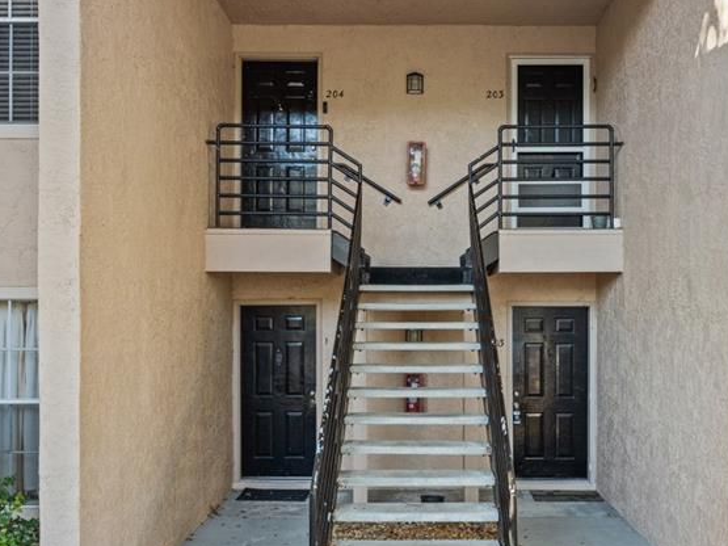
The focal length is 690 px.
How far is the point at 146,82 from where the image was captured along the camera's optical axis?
571cm

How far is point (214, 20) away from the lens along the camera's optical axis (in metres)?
7.62

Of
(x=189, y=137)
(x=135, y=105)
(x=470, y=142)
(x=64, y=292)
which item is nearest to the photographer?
(x=64, y=292)

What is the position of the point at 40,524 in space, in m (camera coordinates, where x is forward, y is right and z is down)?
(4.61, -2.15, 1.68)

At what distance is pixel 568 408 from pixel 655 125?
3.48 metres

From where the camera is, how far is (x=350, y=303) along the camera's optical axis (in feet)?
19.6

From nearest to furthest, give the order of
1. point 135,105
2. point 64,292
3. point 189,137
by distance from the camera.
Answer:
1. point 64,292
2. point 135,105
3. point 189,137

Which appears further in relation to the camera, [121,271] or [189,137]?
[189,137]

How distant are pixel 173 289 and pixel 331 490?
2472 millimetres

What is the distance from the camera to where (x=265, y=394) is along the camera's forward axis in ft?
26.6

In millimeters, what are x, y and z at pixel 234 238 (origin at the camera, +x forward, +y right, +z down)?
(7091, -1302, -337)

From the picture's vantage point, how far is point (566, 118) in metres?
8.24

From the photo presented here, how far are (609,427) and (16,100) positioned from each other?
6473 millimetres

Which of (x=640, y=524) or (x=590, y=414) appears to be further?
(x=590, y=414)

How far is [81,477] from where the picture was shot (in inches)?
176

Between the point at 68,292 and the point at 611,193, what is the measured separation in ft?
17.2

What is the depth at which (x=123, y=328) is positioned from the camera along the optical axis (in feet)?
16.9

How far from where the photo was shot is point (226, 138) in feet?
26.8

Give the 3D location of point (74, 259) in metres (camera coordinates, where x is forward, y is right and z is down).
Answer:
(4.51, -1.84, -0.08)

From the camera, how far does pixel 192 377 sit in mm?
6668

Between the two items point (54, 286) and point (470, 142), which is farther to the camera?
point (470, 142)

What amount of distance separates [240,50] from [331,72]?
1.08 m

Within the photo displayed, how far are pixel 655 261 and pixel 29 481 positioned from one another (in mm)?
5675
